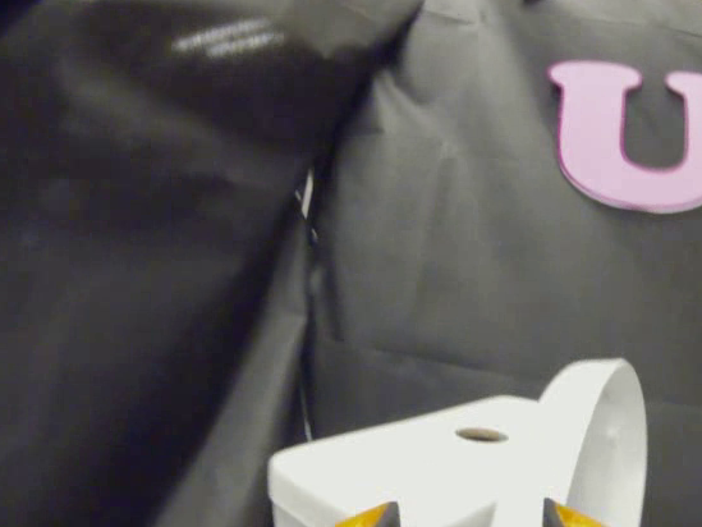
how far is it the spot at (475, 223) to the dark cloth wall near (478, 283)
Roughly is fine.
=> roughly 11 centimeters
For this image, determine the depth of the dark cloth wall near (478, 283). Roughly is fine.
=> roughly 60 centimeters
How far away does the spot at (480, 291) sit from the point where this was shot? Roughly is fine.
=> roughly 59 centimeters
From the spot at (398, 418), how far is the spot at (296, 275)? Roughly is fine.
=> roughly 30 centimeters
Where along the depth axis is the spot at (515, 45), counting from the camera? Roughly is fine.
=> roughly 65 centimeters
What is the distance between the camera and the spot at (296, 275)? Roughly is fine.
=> roughly 66 centimeters
